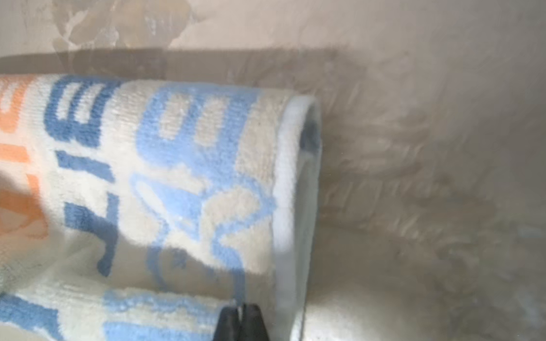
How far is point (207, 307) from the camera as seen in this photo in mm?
109

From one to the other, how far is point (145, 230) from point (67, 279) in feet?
0.122

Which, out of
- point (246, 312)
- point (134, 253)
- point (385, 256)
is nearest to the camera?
point (246, 312)

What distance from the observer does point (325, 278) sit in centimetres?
12.3

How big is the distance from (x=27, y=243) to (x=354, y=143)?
0.508 ft

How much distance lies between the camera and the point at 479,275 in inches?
4.13

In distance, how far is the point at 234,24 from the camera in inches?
5.09

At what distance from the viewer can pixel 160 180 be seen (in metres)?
0.118

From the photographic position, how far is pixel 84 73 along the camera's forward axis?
0.546 ft

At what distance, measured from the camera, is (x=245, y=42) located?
0.420ft

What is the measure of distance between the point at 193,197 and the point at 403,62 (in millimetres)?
81

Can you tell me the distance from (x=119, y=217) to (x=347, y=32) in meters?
0.114

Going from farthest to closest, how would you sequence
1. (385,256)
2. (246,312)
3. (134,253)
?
(134,253), (385,256), (246,312)

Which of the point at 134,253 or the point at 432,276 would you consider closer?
the point at 432,276

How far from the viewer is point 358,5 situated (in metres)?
0.111

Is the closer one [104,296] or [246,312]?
[246,312]

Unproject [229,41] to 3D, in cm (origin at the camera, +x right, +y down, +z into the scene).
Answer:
(-1.8, -5.0, 13.0)

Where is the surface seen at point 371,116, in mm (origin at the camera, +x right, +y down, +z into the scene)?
(32, -17, 112)

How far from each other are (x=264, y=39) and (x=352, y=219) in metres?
0.070

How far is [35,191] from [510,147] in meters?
0.198

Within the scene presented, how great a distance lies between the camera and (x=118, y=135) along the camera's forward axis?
0.120 meters

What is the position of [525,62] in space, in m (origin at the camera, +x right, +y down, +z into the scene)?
(0.069, -0.028, 0.096)

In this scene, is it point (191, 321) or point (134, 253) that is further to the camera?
point (134, 253)
